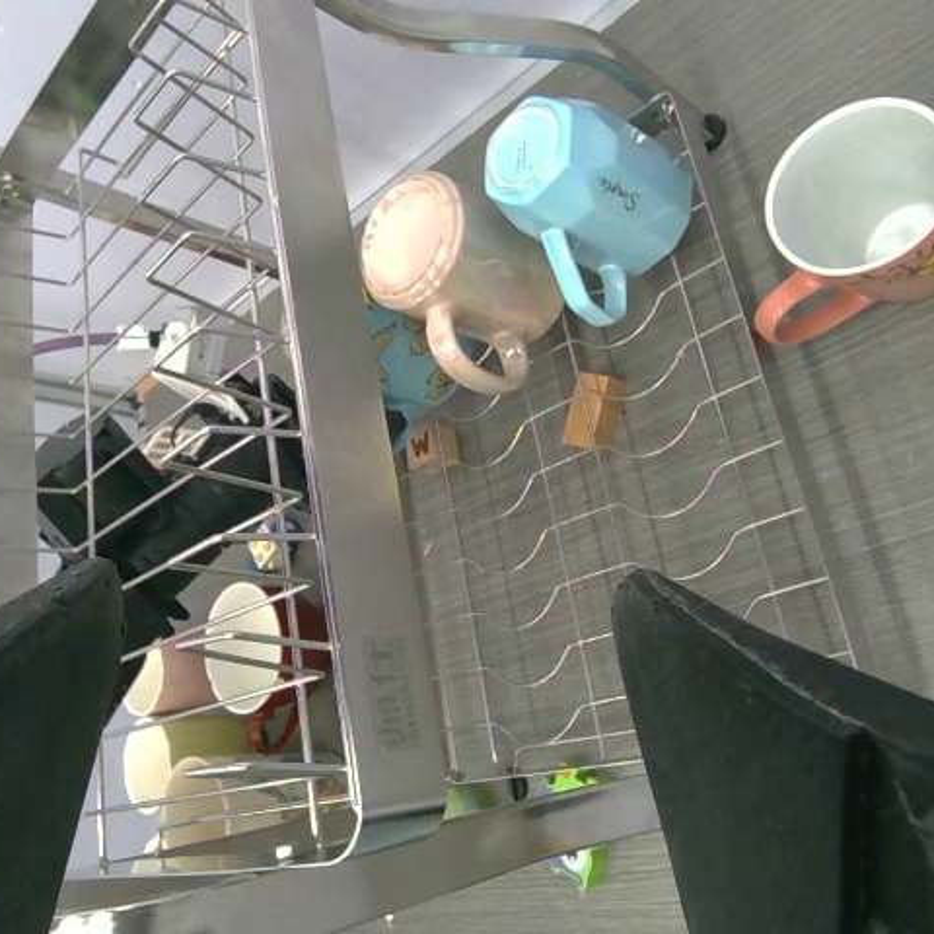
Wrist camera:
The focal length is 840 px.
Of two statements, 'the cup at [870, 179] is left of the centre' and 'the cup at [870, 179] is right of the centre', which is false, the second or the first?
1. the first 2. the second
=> 1
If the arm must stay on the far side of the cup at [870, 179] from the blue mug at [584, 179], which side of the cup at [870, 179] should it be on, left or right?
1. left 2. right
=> 2
